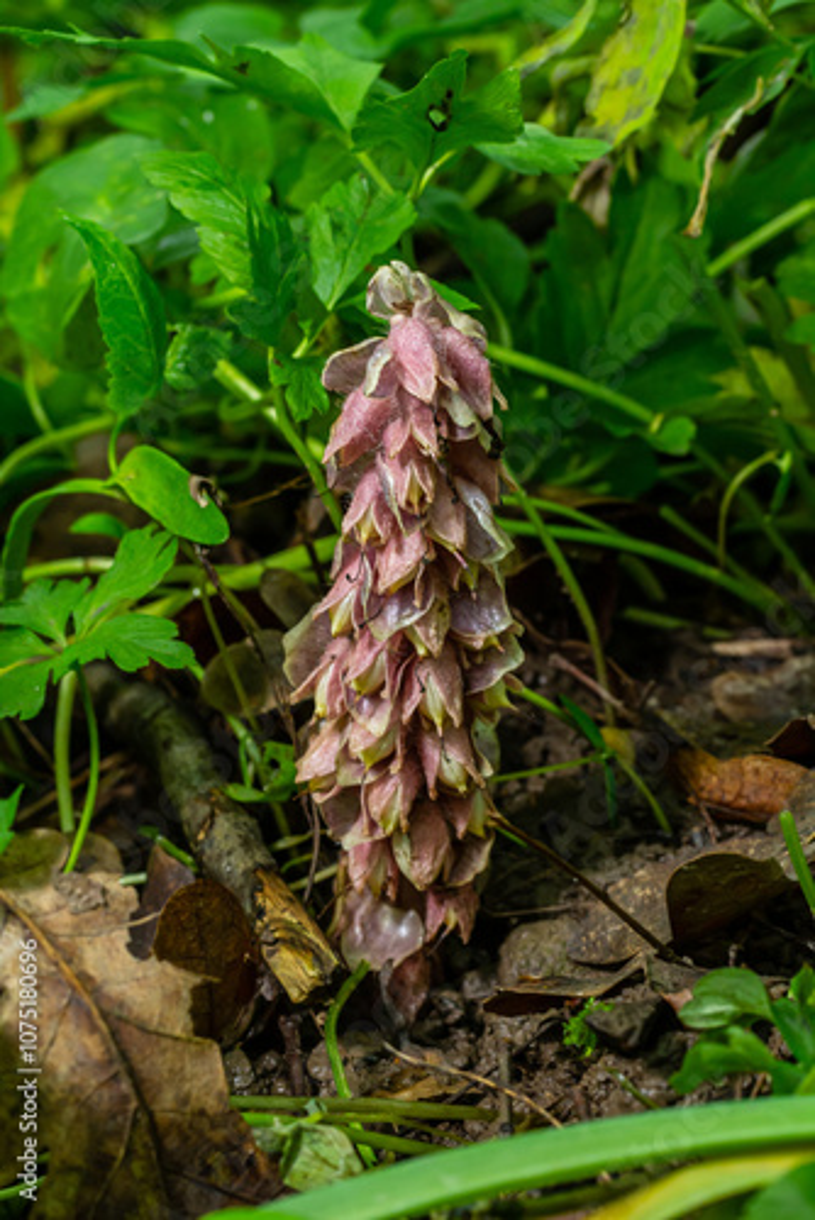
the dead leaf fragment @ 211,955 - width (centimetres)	2
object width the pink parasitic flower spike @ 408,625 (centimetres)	4
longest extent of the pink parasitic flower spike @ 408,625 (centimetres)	13
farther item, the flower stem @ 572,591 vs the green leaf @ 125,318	flower stem
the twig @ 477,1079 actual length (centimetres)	4
